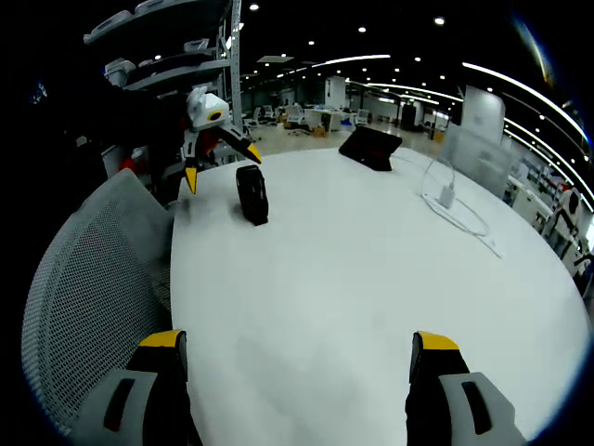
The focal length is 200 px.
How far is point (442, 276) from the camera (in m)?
0.242
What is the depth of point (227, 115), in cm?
31.3
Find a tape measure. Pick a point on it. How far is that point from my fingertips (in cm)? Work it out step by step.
Where the fingertips would meet: at (304, 325), depth: about 12.5 cm
Tape measure: at (251, 193), depth: about 32.0 cm
Forward = object depth - fingertip depth = 32.0 - 12.5 = 19.5 cm
Right of the fingertips: about -8.3 cm
Down from the fingertips: about -13.3 cm
Total distance = sqrt(forward^2 + right^2 + down^2) = sqrt(19.5^2 + (-8.3)^2 + (-13.3)^2) = 25.0 cm
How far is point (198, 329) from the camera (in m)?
0.185
